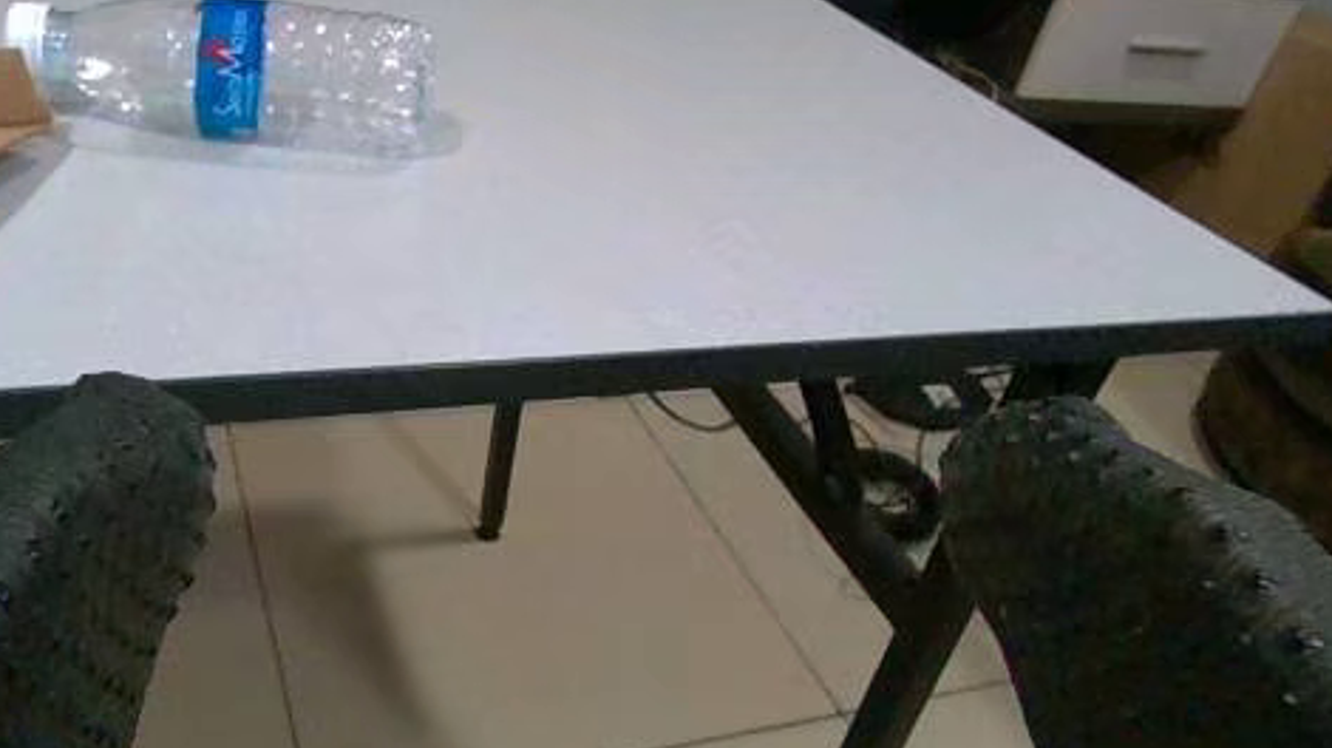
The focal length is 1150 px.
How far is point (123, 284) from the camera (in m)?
0.343
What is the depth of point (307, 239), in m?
0.383
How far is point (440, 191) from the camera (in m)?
0.429
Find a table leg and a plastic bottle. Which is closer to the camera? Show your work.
Table leg: pixel (503, 437), depth ≈ 122.4 cm
Plastic bottle: pixel (213, 66), depth ≈ 41.3 cm
Depths: 41.3 < 122.4
Closer to the camera: plastic bottle
